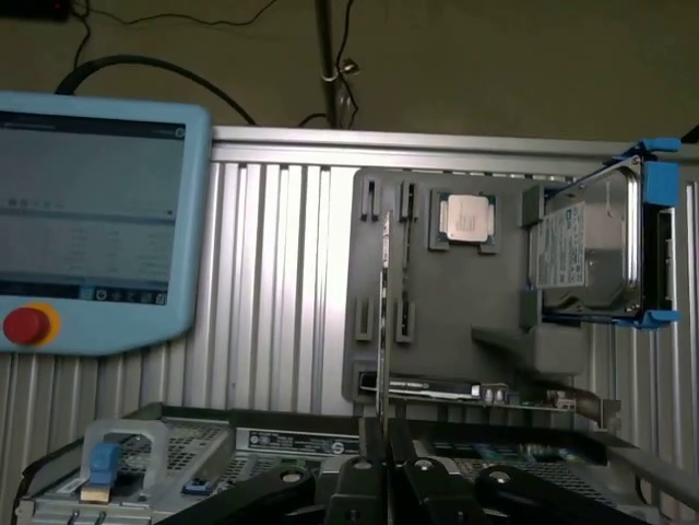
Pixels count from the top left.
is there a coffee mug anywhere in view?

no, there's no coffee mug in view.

Is the camera closer to pixel (626, 497) than to pixel (619, 36)?

yes

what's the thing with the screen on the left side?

a light blue control tablet

Where along the depth axis is the gray parts tray at (442, 322), counting from the camera, in meters? Round it.

0.40

Give me the range from the camera to the open computer case at (220, 413). Use meters. Round it.

0.39

If I'm looking through this camera, how far away is pixel (433, 131), in meters? Round it.

1.30

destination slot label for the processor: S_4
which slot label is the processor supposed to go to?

S_4

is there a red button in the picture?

yes, there's a red button on the left.

